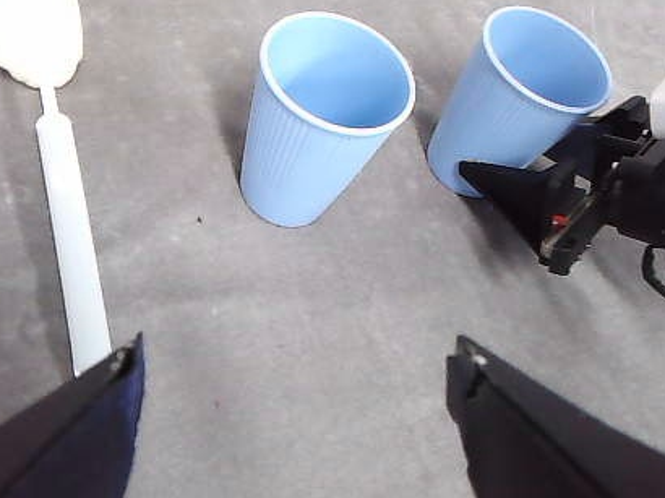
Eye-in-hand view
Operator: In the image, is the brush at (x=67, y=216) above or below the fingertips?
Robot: Above.
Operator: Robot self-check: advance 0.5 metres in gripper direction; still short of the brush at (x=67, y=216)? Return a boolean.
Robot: False
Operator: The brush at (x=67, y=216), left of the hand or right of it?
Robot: Left.
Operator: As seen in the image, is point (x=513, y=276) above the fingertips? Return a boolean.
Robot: True.
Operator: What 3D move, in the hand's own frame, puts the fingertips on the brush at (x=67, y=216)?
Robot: 0.121 metres to the left, 0.065 metres down, 0.256 metres forward.
